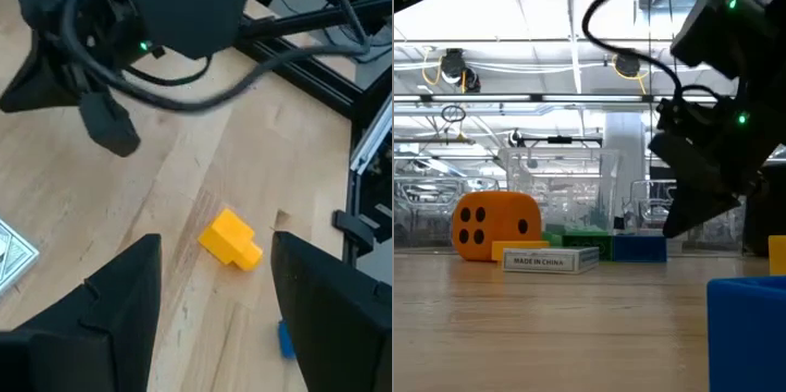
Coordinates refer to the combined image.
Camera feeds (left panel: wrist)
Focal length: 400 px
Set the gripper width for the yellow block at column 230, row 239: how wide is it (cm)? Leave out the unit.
6.0
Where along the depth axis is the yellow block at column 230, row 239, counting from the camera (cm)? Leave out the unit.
36.4
